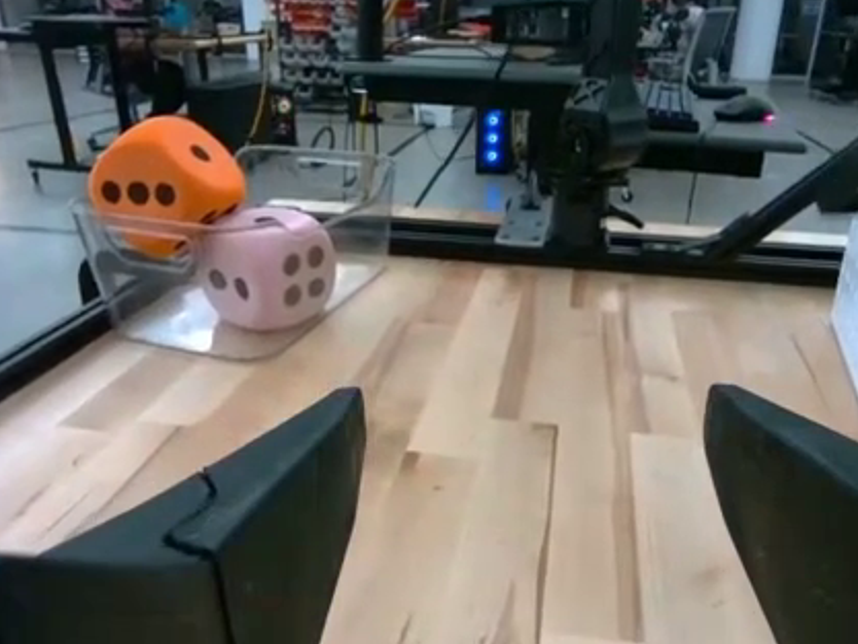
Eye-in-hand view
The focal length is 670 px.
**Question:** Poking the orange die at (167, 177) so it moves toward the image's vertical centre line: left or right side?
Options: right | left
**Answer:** left

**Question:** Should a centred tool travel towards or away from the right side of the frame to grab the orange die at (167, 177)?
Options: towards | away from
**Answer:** away from

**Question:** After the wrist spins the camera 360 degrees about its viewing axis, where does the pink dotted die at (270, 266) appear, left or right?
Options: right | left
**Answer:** left

